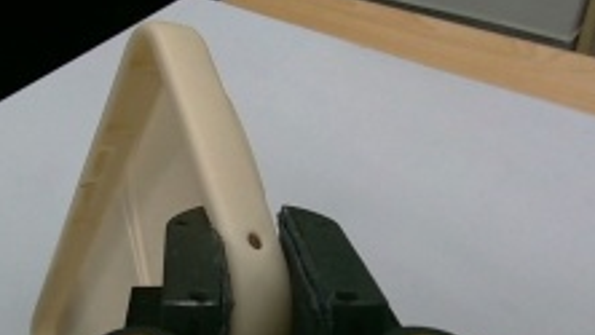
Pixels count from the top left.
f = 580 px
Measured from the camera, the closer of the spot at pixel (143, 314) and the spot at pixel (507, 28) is the spot at pixel (143, 314).
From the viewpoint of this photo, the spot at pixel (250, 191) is 10.0 cm away.
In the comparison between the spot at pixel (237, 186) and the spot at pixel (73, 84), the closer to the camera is the spot at pixel (237, 186).
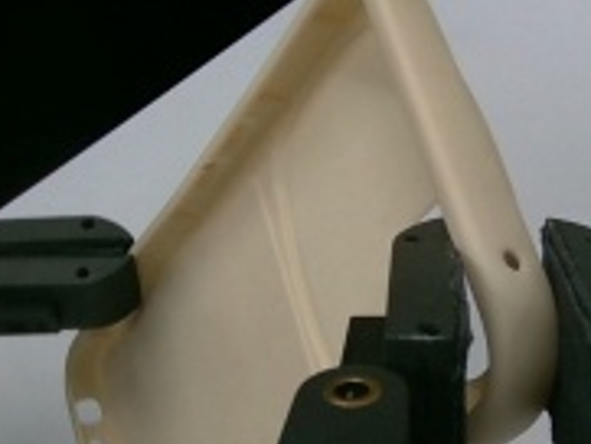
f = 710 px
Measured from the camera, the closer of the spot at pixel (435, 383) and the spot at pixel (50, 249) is the spot at pixel (435, 383).
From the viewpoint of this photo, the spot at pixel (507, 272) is 8.8 cm away.
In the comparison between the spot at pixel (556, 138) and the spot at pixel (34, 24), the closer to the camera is the spot at pixel (556, 138).
